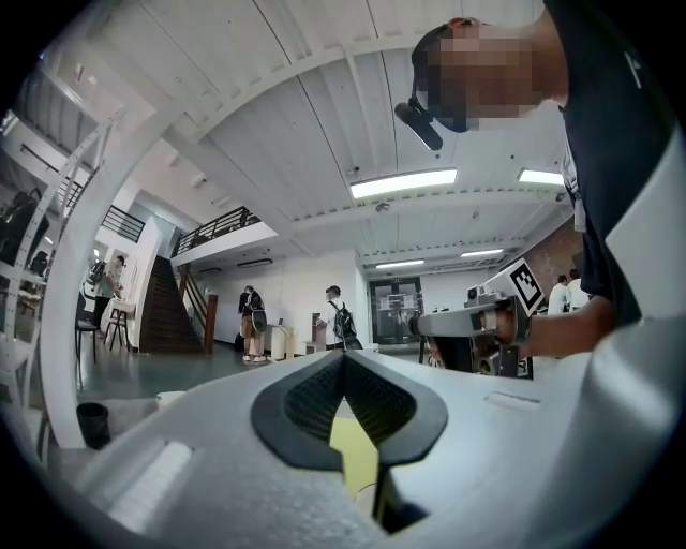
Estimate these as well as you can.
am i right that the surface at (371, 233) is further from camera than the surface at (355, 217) Yes.
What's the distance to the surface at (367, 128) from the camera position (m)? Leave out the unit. 1.41
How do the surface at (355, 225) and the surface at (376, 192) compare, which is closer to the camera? surface at (376, 192)
